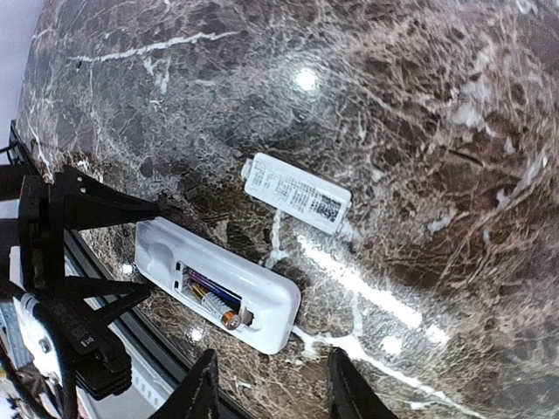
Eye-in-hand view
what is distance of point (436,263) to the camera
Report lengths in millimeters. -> 125 mm.
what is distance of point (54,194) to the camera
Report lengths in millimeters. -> 136 mm.
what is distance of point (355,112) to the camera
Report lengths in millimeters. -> 135 mm.
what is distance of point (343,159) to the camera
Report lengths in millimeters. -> 142 mm.
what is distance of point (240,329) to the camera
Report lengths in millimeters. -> 163 mm.
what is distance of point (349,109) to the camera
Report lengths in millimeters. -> 136 mm.
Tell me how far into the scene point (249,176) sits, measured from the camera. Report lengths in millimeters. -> 163 mm.
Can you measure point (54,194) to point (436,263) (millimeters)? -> 201 mm.
